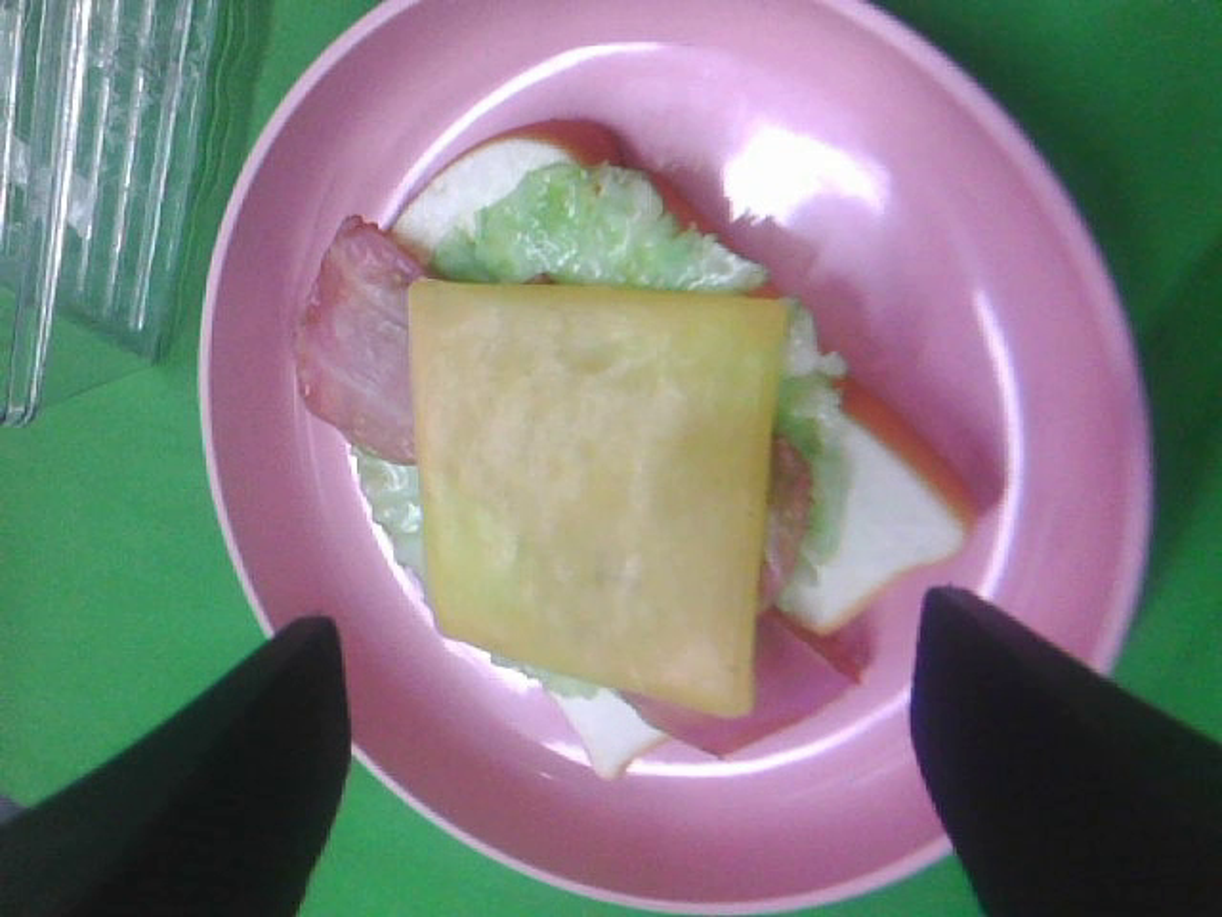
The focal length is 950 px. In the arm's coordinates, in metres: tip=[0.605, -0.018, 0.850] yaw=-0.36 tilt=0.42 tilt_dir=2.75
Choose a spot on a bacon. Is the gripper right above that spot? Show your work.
Bacon: pixel (354, 383)
Going straight down, the gripper lands at: (758, 467)
Error right in the picture ≈ -0.098 m
Error up in the picture ≈ 0.002 m
Picture right, in the arm's axes = (cos(yaw), sin(yaw)) = (cos(-0.36), sin(-0.36)) = (0.936, -0.352)
Picture up, in the arm's axes = (-sin(yaw), cos(yaw)) = (0.352, 0.936)
Move = error right × picture right + error up × picture up = -0.098 × (0.936, -0.352) + 0.002 × (0.352, 0.936) = (-0.091, 0.036) m
Goal = tip + move = (0.605, -0.018) + (-0.091, 0.036) = (0.514, 0.018) m
Distance to move = √((-0.091)² + 0.036²) = 0.098 m
Lined up (within 0.02 m)? 0.098 ≥ 0.02, so no
